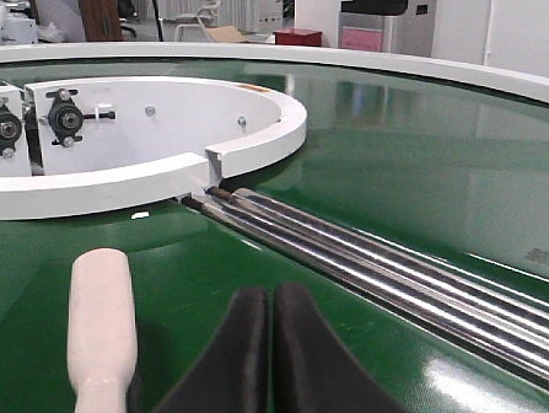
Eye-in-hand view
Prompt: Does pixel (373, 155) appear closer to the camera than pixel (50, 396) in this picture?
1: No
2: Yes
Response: 1

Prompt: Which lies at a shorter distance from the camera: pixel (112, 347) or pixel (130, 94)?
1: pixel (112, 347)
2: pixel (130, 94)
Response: 1

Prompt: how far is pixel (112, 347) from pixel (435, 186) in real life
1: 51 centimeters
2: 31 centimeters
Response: 1

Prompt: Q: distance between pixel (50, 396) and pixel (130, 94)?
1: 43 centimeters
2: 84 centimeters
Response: 2

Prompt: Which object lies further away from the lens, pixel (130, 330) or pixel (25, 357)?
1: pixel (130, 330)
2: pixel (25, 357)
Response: 2

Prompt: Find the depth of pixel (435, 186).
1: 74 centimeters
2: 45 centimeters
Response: 1

